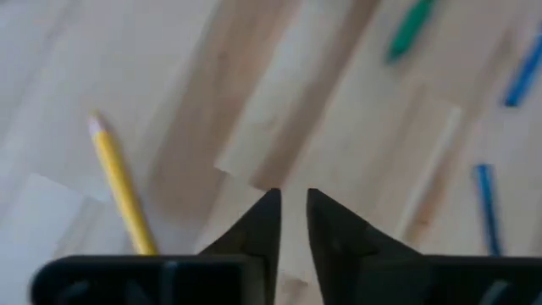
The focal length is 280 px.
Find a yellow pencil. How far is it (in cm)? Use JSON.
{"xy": [110, 157], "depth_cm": 15.4}
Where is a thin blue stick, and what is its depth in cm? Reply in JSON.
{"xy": [483, 169], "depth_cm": 18.8}
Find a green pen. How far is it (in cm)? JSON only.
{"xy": [417, 17], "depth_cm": 17.7}
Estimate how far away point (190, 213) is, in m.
0.16
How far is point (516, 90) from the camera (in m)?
0.19
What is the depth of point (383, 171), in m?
0.18
